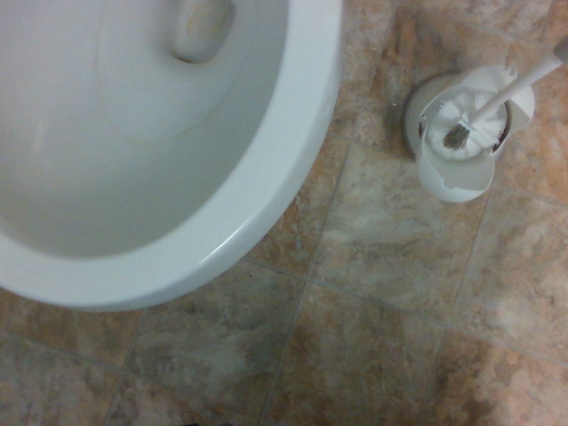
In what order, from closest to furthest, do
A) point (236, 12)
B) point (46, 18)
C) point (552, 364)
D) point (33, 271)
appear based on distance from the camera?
1. point (33, 271)
2. point (46, 18)
3. point (236, 12)
4. point (552, 364)

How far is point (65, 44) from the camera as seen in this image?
664 millimetres

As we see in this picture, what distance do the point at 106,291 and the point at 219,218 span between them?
4.13 inches

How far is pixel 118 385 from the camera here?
88.2cm

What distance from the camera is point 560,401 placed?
86.9 cm

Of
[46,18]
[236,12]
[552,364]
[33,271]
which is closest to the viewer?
[33,271]

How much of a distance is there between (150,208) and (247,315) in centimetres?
31.8

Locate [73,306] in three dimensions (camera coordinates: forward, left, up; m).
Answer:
(0.515, 0.165, -0.073)

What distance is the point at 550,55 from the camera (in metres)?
0.57

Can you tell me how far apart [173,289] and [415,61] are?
51.7 centimetres

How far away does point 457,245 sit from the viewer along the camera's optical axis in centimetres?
87.6

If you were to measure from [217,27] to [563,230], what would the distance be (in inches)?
20.21

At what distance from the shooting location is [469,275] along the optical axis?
2.868ft

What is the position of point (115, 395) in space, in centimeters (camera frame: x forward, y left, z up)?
(88.2, 22.5, -24.3)

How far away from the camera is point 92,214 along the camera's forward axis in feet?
1.99

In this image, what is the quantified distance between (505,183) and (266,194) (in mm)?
474

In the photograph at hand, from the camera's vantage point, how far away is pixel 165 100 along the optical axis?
0.72 meters

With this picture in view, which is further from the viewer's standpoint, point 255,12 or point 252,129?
point 255,12

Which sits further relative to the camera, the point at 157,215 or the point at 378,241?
the point at 378,241

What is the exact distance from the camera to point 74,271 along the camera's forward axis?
52.0 cm

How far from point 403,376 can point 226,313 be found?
24.7cm

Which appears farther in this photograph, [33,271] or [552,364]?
[552,364]

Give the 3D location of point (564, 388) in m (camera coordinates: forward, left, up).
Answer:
(0.869, -0.359, -0.225)
